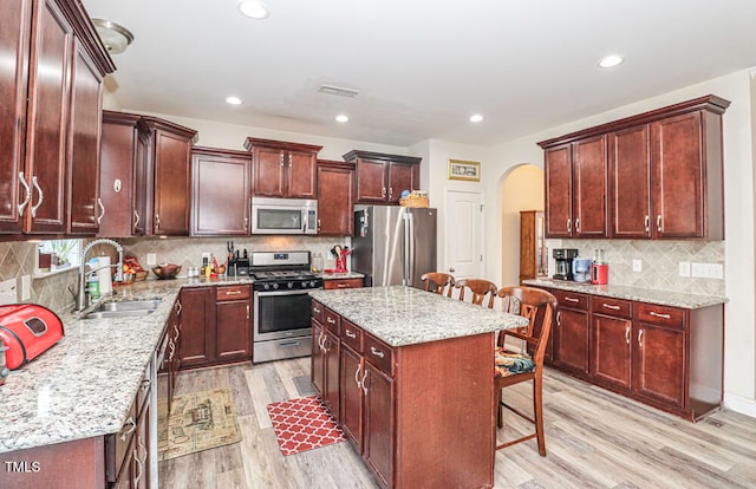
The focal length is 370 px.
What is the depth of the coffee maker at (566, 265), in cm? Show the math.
Edges: (565, 248), (565, 280)
Physical size ≈ 36.0 cm
Size in pixels = 280 - 248 = 32 px
Depth = focal length × physical size / size in pixels = 370 × 36.0 / 32 = 416.2 cm
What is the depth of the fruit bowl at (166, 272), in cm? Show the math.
Edges: (152, 269), (180, 269)
Physical size ≈ 30.5 cm
Size in pixels = 180 - 152 = 28 px
Depth = focal length × physical size / size in pixels = 370 × 30.5 / 28 = 403.0 cm
